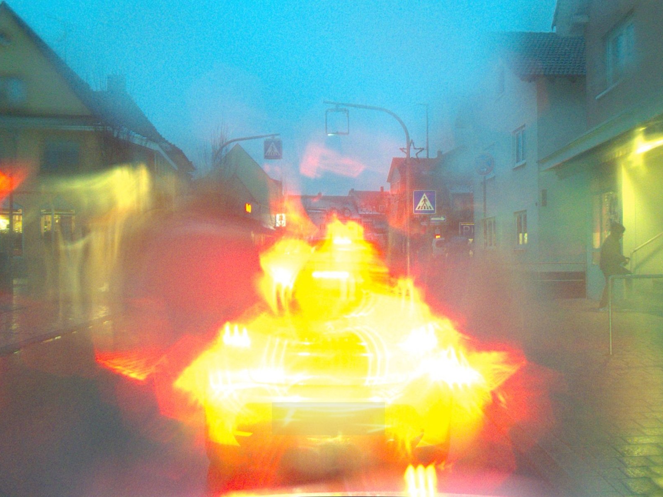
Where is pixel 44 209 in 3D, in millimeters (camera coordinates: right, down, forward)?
(-14378, -1877, 33929)

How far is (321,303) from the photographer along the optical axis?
445cm

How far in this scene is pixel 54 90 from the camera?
112 feet

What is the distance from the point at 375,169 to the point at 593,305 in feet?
30.9

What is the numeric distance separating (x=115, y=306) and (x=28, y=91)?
69.3ft

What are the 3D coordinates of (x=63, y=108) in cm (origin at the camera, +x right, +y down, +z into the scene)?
(-1361, -679, 3437)

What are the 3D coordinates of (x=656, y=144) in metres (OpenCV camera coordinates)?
(5.98, -1.82, 12.12)

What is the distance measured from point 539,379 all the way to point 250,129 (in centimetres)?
2288

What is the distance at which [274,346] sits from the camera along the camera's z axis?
14.0 ft

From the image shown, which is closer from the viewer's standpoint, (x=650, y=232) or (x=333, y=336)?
(x=333, y=336)

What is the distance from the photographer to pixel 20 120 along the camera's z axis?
3372 centimetres

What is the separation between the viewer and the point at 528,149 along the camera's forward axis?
2205 centimetres

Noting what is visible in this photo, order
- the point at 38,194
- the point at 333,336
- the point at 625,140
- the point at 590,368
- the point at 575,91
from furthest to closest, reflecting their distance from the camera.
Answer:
1. the point at 38,194
2. the point at 575,91
3. the point at 625,140
4. the point at 590,368
5. the point at 333,336

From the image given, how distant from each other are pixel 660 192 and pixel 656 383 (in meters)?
7.95

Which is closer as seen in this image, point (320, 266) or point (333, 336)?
point (333, 336)

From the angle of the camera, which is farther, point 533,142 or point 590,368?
point 533,142

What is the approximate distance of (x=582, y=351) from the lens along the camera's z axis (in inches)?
346

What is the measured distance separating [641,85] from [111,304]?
1367 cm

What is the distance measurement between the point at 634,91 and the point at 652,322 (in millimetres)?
5371

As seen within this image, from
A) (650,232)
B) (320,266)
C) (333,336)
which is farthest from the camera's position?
(650,232)

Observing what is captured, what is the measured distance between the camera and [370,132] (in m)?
22.3

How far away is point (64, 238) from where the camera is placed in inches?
1349

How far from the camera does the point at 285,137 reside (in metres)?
28.5
